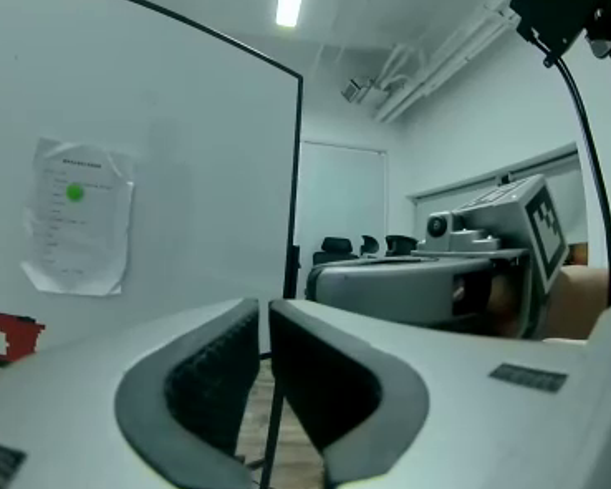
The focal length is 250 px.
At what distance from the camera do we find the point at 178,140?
46.3 cm

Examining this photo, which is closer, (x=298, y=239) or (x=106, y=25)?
(x=106, y=25)

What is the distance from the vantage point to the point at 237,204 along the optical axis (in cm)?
58.5

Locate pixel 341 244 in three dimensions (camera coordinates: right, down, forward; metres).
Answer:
(0.374, 0.005, 2.632)

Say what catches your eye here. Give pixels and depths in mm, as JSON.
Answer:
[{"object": "sheet", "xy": [80, 217], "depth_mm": 353}]

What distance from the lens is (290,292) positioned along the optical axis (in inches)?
28.33

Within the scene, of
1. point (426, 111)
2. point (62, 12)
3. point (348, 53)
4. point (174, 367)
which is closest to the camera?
point (174, 367)

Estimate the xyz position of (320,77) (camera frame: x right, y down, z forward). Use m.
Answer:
(0.268, -2.207, 2.860)

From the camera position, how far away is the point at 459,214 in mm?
187

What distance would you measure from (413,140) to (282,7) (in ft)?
7.79

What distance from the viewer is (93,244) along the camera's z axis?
14.77 inches

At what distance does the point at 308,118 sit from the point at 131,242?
2.89 m

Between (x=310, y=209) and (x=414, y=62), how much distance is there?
6.732ft

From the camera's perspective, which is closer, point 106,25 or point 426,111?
point 106,25

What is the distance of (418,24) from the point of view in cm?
193.7

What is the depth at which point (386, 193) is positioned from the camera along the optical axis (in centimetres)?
314.5

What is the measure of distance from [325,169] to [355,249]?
97.5 centimetres

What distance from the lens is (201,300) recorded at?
543mm
